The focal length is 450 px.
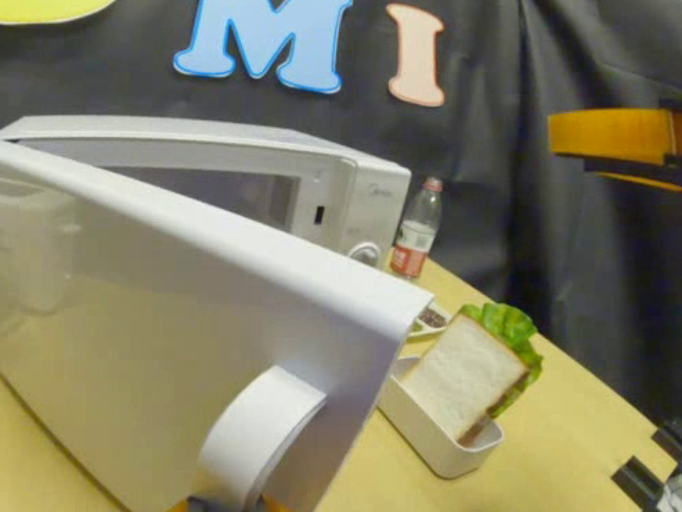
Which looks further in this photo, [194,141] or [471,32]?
[471,32]

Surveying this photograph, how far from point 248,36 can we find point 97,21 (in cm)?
28.6

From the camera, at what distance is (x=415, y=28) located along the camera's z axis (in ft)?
3.187

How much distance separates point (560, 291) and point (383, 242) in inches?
33.78

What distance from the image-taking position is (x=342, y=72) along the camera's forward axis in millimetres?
898

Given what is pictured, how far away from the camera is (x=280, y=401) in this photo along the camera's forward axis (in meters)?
0.124

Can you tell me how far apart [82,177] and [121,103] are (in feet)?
1.975

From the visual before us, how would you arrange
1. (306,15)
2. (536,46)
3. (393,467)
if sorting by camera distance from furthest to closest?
(536,46), (306,15), (393,467)

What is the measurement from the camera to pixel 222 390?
0.153m

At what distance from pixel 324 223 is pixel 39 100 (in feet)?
1.732

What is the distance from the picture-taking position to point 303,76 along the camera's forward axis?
2.783 ft

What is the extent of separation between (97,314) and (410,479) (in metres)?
0.359

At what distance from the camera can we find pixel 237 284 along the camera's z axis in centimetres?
13.9

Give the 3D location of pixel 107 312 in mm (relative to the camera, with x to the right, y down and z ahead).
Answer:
(-107, 28, 181)

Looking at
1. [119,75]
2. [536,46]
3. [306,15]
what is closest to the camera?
[119,75]

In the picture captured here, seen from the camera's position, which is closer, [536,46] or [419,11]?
[419,11]

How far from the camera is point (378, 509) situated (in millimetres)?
342

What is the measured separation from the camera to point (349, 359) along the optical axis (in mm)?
126

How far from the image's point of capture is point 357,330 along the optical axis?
123 mm

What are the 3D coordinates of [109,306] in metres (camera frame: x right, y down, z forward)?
(-0.104, 0.024, 0.179)

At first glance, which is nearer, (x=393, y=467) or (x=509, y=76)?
(x=393, y=467)

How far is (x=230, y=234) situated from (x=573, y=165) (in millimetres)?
1187

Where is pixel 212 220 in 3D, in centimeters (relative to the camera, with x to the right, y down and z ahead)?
(-4.6, -1.5, 15.4)
